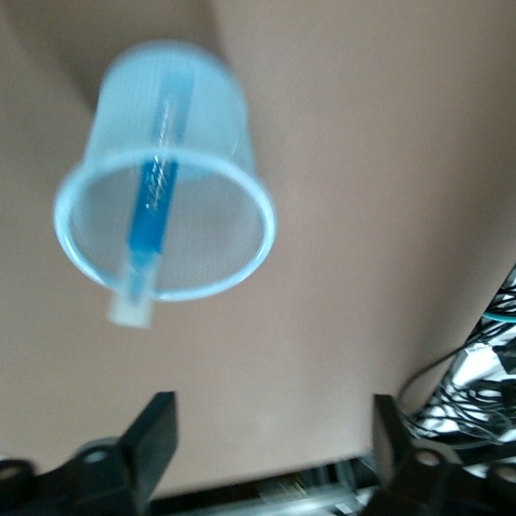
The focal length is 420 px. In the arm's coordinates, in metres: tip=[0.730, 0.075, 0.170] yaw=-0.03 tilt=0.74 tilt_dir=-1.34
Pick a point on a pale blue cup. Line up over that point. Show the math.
Pale blue cup: at (180, 86)
Going straight down, the gripper lands at: (249, 271)
Gap right in the image ≈ -0.016 m
Gap up in the image ≈ 0.080 m
Image right, in the arm's axes = (cos(yaw), sin(yaw)) = (cos(-0.03), sin(-0.03)) = (1.000, -0.030)
Image up, in the arm's axes = (-sin(yaw), cos(yaw)) = (0.030, 1.000)
Move = gap right × image right + gap up × image up = -0.016 × (1.000, -0.030) + 0.080 × (0.030, 1.000) = (-0.014, 0.080) m
Goal = tip + move = (0.730, 0.075) + (-0.014, 0.080) = (0.716, 0.155) m
Length of the move = √((-0.014)² + 0.080²) = 0.081 m
Lined up before moving (within 0.02 m)? 0.081 ≥ 0.02, so no
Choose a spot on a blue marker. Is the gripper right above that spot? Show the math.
Blue marker: at (153, 198)
Going straight down, the gripper lands at: (249, 271)
Gap right in the image ≈ -0.037 m
Gap up in the image ≈ 0.043 m
Image right, in the arm's axes = (cos(yaw), sin(yaw)) = (cos(-0.03), sin(-0.03)) = (1.000, -0.030)
Image up, in the arm's axes = (-sin(yaw), cos(yaw)) = (0.030, 1.000)
Move = gap right × image right + gap up × image up = -0.037 × (1.000, -0.030) + 0.043 × (0.030, 1.000) = (-0.036, 0.044) m
Goal = tip + move = (0.730, 0.075) + (-0.036, 0.044) = (0.694, 0.119) m
Length of the move = √((-0.036)² + 0.044²) = 0.057 m
Lined up (within 0.02 m)? 0.057 ≥ 0.02, so no
